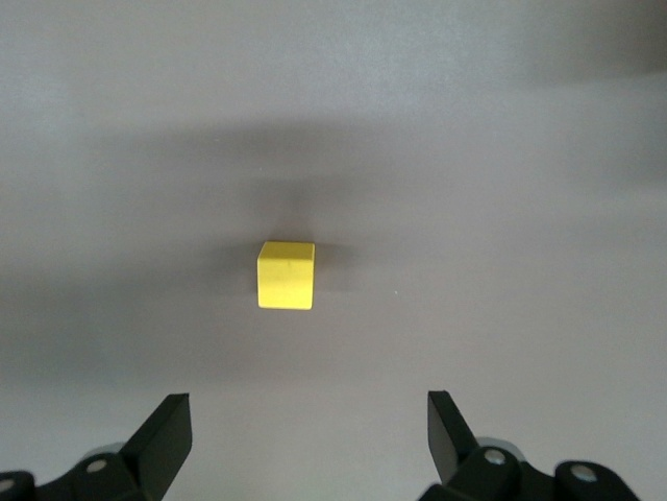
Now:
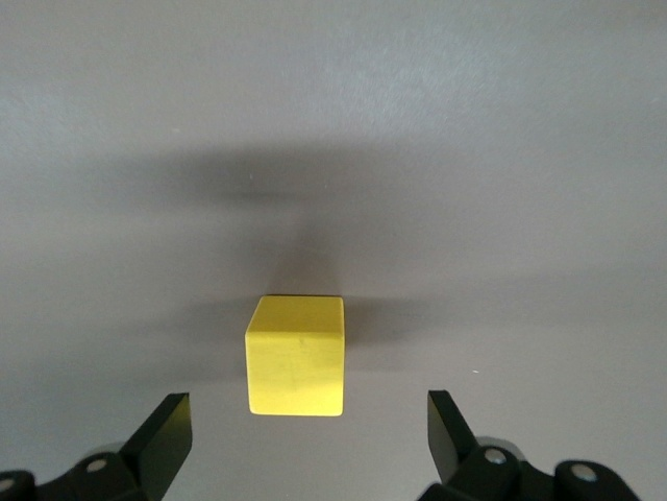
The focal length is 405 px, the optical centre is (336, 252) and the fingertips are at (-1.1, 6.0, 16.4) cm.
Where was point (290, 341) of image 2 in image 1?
[282, 263]
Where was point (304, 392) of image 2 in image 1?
[290, 296]
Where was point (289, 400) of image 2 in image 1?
[281, 299]
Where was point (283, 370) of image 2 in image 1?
[279, 281]
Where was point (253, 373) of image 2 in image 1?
[261, 283]
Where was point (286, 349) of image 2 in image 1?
[280, 267]
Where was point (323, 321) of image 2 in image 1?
[301, 253]
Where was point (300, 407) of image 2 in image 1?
[287, 303]
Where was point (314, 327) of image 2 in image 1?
[296, 255]
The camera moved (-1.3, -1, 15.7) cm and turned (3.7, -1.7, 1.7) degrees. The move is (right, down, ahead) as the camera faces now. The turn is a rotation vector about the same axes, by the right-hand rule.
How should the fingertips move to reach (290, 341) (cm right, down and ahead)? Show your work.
Same point in image 1: (282, 263)
Lens distortion: small
With the camera's turn undone = (282, 263) rotated by (-3.7, 1.7, -1.7) degrees = (295, 291)
Parallax in y = 291 - 341 = -50 px
Pixels from centre = 291 - 252 = 39 px
Depth = (focal length × move down - pixels from centre × move ahead) / parallax = (405 × (-1) - 39 × 15.7) / (-50) = (-405 - 612.3) / (-50) = -1017.3 / (-50) = 20.3 cm
Right of the camera = (x - centre x) × depth / focal length = (290 - 336) × 20.3 / 405 = -2.3 cm
Down from the camera = (y - centre y) × depth / focal length = (341 - 252) × 20.3 / 405 = 4.5 cm
From the fingertips = (right, down, depth) - fingertips = (-2.3, 4.5, 20.3) - (-1.1, 6.0, 16.4) = (-1.2, -1.5, 3.9) cm
Would the fingertips close on that exact spot? no
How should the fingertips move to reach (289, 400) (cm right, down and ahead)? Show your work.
Same point in image 1: (281, 299)
Lens distortion: small
With the camera's turn undone = (281, 299) rotated by (-3.7, 1.7, -1.7) degrees = (295, 327)
Parallax in y = 327 - 400 = -73 px
Pixels from centre = 327 - 252 = 75 px
Depth = (focal length × move down - pixels from centre × move ahead) / parallax = (405 × (-1) - 75 × 15.7) / (-73) = (-405 - 1177.5) / (-73) = -1582.5 / (-73) = 21.7 cm
Right of the camera = (x - centre x) × depth / focal length = (289 - 336) × 21.7 / 405 = -2.5 cm
Down from the camera = (y - centre y) × depth / focal length = (400 - 252) × 21.7 / 405 = 7.9 cm
From the fingertips = (right, down, depth) - fingertips = (-2.5, 7.9, 21.7) - (-1.1, 6.0, 16.4) = (-1.4, 1.9, 5.3) cm
Would the fingertips close on that exact spot? no
